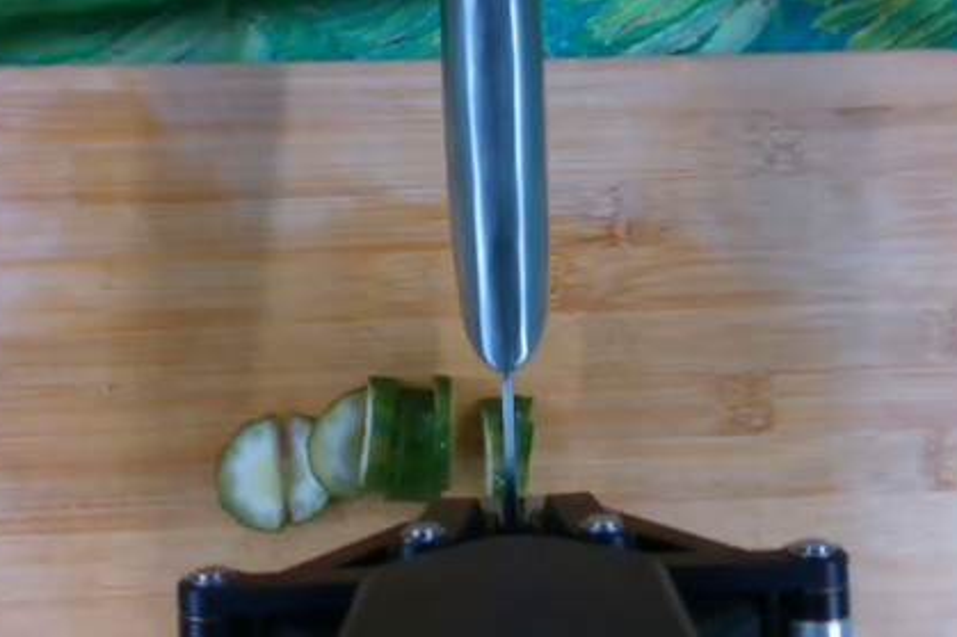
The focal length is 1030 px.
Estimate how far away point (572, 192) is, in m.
0.315
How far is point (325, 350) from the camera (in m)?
0.314
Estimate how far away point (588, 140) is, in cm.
31.5
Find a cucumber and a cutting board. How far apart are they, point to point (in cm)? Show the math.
Cucumber: at (339, 434), depth ≈ 30.9 cm
Cutting board: at (165, 224), depth ≈ 31.0 cm
Difference in the image plane ≈ 8.2 cm
Depth difference = 31.0 - 30.9 = 0.1 cm
Total distance = √(difference in the image plane² + depth difference²) = √(8.2² + 0.1²) = 8.2 cm
